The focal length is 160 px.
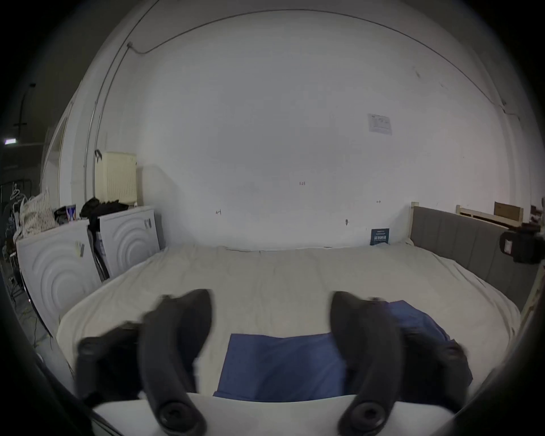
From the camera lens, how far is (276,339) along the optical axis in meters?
0.376

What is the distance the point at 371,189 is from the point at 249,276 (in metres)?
1.056

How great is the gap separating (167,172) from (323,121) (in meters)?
1.366

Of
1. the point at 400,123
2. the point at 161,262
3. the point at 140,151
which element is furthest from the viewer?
the point at 140,151

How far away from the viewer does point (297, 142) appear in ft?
3.528

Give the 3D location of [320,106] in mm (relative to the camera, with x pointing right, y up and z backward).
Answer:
(360, 850, -1003)

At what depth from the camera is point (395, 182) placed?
1039mm

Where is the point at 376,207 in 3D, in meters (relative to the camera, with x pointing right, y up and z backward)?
(0.810, 0.086, -1.094)

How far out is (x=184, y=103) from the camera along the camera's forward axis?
1.083 m

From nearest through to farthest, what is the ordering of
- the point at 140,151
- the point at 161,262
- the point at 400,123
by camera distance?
the point at 161,262, the point at 400,123, the point at 140,151

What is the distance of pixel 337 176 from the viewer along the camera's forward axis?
1.090 meters

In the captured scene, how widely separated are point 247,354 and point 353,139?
53.63 inches

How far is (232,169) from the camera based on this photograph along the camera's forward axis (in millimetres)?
1155

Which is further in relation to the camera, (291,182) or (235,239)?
(235,239)

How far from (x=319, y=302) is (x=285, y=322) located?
6.29 inches

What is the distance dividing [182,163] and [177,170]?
3.11 inches

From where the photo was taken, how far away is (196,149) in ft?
3.784

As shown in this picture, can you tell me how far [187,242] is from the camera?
1302 millimetres

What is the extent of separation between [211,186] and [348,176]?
1.047 metres

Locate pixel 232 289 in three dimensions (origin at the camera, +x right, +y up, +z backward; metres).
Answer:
(-0.173, -0.300, -0.631)

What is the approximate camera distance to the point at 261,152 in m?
1.113

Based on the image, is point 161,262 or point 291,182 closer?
point 161,262
